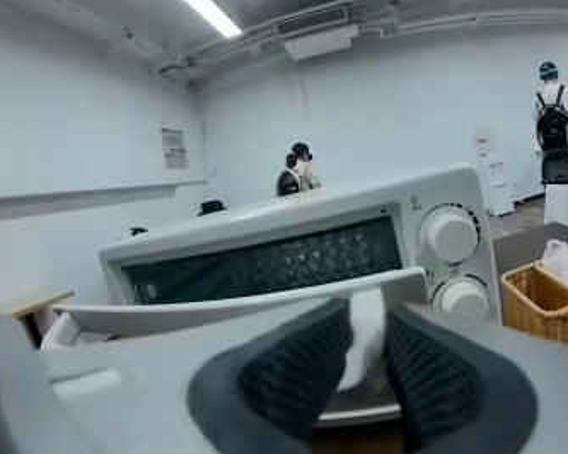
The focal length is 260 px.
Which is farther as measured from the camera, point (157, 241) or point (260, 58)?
point (260, 58)

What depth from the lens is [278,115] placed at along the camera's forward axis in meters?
3.68

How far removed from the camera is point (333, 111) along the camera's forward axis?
337.2cm

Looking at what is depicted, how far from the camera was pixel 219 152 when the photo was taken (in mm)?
4159

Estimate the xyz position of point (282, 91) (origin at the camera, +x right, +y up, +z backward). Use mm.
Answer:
(-113, 1998, -3589)

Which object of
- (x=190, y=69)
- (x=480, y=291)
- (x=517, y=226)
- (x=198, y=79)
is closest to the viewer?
(x=480, y=291)

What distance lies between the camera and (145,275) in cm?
31.4

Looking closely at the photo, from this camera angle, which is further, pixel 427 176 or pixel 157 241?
pixel 157 241

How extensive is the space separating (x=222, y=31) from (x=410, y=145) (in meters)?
2.73

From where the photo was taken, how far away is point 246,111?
3.86 metres

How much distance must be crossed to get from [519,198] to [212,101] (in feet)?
16.63

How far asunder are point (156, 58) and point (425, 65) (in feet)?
12.29

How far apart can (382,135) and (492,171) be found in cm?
166.4

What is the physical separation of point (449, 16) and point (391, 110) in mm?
1564

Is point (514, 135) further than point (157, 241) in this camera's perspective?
Yes

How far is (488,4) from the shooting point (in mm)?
1927

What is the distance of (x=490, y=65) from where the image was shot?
7.765 feet

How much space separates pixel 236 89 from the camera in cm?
385.2

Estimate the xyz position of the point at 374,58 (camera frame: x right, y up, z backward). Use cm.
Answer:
(116.5, 237.8, -299.1)

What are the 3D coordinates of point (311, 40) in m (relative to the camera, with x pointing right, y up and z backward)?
(0.214, 2.364, -2.786)

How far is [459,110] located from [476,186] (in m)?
3.70

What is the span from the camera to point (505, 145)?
100.88 inches

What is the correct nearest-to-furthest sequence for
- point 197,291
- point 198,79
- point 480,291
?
1. point 480,291
2. point 197,291
3. point 198,79
